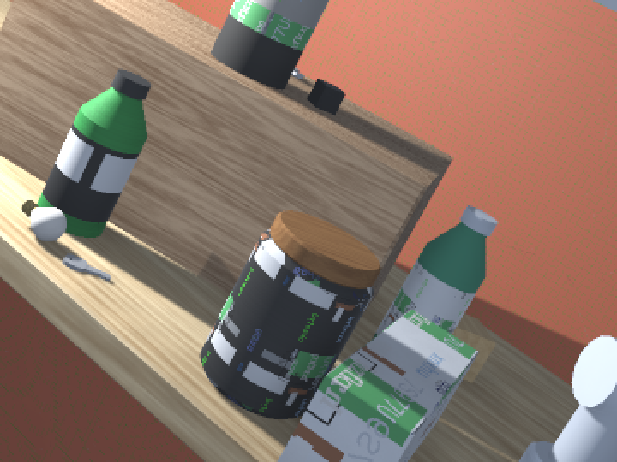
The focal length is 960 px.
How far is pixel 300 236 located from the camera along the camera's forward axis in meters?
0.644

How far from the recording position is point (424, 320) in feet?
2.578

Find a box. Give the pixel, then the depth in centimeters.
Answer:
(374,414), 59.3 centimeters

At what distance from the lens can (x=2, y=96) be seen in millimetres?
855

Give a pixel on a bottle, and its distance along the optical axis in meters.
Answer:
[98,156], 0.766 meters

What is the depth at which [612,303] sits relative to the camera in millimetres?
1223

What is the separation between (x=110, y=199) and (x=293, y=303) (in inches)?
9.03

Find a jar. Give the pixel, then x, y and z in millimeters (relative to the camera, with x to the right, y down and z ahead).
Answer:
[288, 315], at (-13, 56, 642)

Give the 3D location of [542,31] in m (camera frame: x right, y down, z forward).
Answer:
(0.306, -0.262, 1.250)

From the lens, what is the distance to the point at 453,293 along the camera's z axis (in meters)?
0.836

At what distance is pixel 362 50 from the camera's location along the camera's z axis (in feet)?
4.506

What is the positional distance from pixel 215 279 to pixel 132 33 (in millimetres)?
225

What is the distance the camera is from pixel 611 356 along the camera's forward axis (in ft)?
2.366

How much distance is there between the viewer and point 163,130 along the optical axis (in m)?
0.823

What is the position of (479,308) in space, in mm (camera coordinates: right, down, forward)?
(229, 104, 1306)
